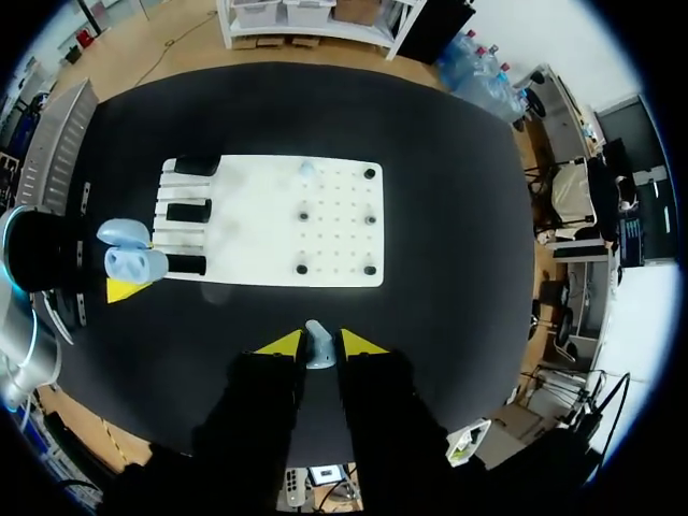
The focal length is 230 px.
What's the depth of the earbud at (x=316, y=345) in this frame? Answer: I'd say 9.9 centimeters.
Need the camera-distance difference: the surface at (x=370, y=61) minus the surface at (x=242, y=344). Answer: I'd say 87.3 centimeters.
How far off is the surface at (x=306, y=180) from whoever took this picture? Answer: Approximately 26.3 centimeters.
Please compute the straight-line distance between the surface at (x=306, y=180) and the surface at (x=218, y=370). Answer: That's roughly 26.8 centimeters.
Could you work out the distance between the surface at (x=242, y=344) and the earbud at (x=316, y=345)? Answer: I'd say 19.4 centimeters.
Give an estimate of the distance between the surface at (x=344, y=234) and the surface at (x=370, y=61). Answer: ~153.9 centimeters
What's the camera depth reading for the surface at (x=344, y=234)? Answer: That's 26.7 centimeters.
